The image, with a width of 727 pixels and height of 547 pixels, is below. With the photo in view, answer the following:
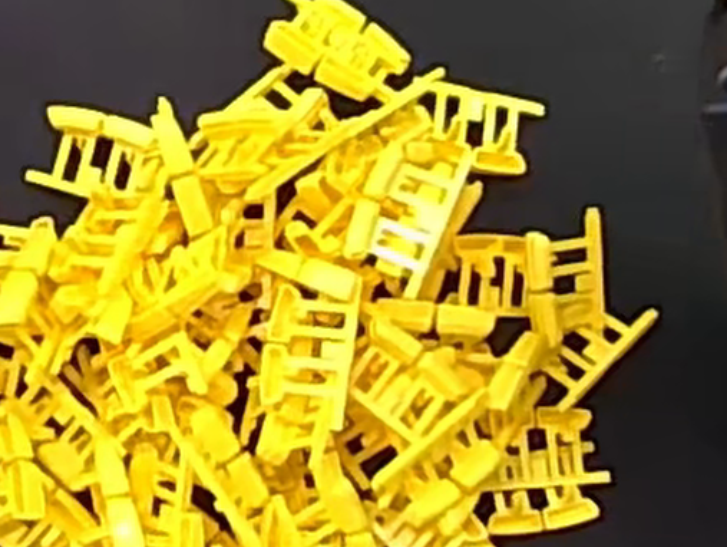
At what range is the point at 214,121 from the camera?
36.0 centimetres

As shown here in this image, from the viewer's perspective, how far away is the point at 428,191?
1.112ft

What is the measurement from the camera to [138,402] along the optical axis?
32.6cm

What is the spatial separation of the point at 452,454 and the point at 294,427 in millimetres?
49

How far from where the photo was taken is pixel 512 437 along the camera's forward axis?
36.6 cm

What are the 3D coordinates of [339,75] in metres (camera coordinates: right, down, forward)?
(-0.008, -0.060, 0.362)

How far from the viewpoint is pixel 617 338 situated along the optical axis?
37.5cm

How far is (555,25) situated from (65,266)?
0.203m

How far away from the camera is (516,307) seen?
377mm

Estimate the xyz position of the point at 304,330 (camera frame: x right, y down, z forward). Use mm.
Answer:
(-17, 17, 334)

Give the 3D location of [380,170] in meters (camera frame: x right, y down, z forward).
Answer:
(0.005, -0.029, 0.337)

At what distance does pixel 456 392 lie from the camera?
0.340m

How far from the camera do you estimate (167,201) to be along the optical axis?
33.7cm

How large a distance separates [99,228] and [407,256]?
0.295 ft

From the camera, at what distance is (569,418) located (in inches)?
14.64
